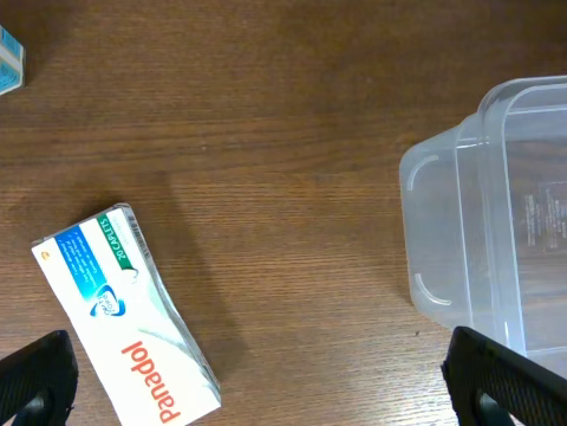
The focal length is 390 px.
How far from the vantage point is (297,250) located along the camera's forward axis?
0.243 m

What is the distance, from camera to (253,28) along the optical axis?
9.55 inches

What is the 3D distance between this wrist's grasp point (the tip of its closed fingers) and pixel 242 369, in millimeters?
153

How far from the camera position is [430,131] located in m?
0.263

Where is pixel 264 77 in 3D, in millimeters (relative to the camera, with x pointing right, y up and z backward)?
(-13, 86, -243)

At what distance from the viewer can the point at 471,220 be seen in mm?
189

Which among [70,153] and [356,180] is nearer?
[70,153]

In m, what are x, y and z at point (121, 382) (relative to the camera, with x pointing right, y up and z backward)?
(-0.083, -0.086, -0.189)

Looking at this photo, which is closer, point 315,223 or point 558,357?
point 315,223

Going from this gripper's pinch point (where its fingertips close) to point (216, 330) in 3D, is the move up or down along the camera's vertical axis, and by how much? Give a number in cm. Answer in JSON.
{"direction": "down", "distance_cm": 3.8}

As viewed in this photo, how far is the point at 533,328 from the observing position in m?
0.272

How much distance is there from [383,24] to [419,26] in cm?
2.6

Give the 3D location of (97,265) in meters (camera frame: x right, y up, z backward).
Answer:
(-0.093, -0.026, -0.186)

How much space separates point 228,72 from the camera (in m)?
0.239

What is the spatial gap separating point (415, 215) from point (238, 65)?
150 millimetres

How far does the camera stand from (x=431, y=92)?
0.264 metres

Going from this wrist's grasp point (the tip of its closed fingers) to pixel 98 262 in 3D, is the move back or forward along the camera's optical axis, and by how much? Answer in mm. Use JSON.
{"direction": "forward", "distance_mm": 91}

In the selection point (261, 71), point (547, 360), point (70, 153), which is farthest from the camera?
point (547, 360)

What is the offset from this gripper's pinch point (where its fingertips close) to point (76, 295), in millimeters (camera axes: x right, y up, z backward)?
(-97, -7, -89)

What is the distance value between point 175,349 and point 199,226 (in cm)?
7.2

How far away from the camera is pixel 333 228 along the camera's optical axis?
0.248 meters

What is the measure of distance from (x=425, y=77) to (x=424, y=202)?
8.5 cm

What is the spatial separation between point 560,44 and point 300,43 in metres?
0.192

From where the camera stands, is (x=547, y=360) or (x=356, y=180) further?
(x=547, y=360)

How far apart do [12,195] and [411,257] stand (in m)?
0.248

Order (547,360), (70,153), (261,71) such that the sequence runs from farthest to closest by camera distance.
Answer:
(547,360)
(261,71)
(70,153)

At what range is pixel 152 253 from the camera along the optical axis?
0.226m
